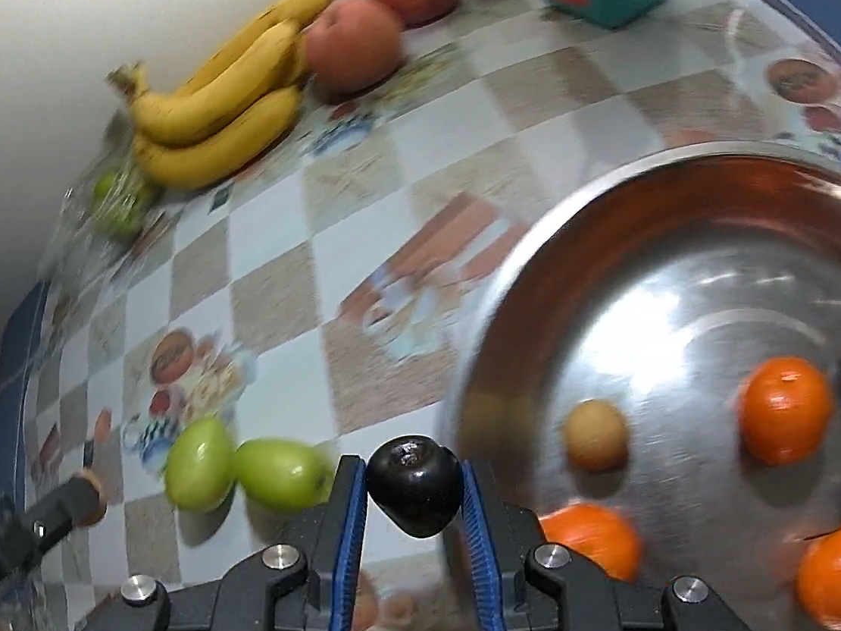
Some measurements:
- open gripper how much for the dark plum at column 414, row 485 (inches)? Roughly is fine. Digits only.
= 1
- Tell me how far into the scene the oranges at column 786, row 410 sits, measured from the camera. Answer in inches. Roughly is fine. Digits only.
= 4
